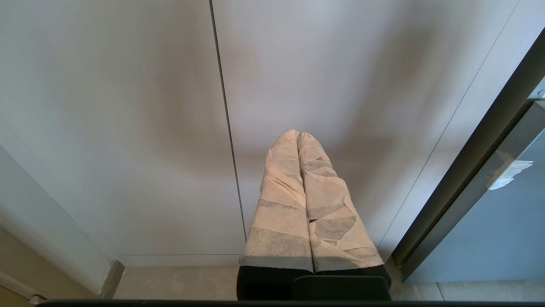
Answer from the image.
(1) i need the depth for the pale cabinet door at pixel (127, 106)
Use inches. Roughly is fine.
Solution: I'd say 20 inches.
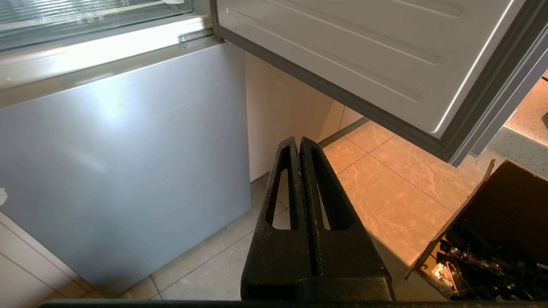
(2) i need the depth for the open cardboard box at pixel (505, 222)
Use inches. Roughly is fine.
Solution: I'd say 38 inches.
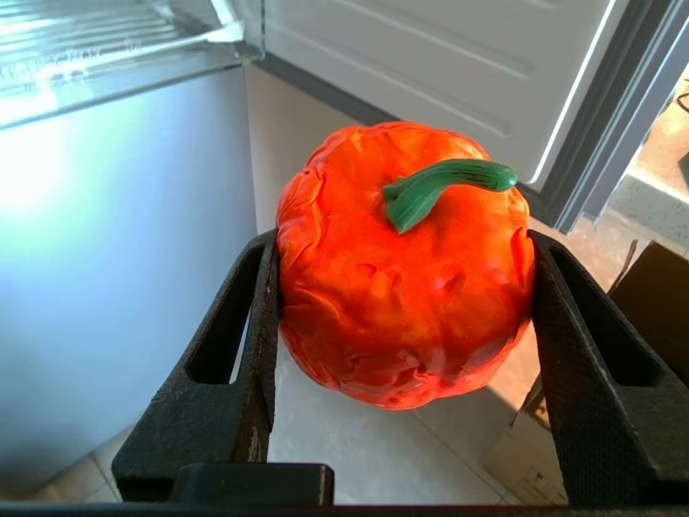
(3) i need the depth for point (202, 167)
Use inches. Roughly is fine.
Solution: I'd say 30 inches.
